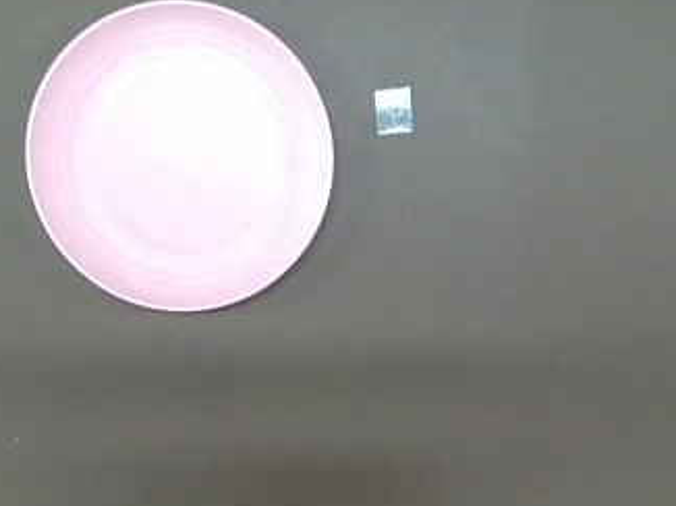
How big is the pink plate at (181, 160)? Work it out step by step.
Real span: about 19.9 cm
Edges: (180, 1), (180, 310)
Span in pixels = 310 - 1 = 309 px
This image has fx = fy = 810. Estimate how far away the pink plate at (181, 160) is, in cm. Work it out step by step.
Distance = focal length * real span / span in pixels = 810 * 19.9 / 309 = 52.2 cm
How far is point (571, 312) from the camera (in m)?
0.57
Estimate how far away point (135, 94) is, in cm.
53.0
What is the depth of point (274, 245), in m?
0.54
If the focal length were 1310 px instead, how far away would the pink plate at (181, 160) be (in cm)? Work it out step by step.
Distance = focal length * real span / span in pixels = 1310 * 19.9 / 309 = 84.4 cm
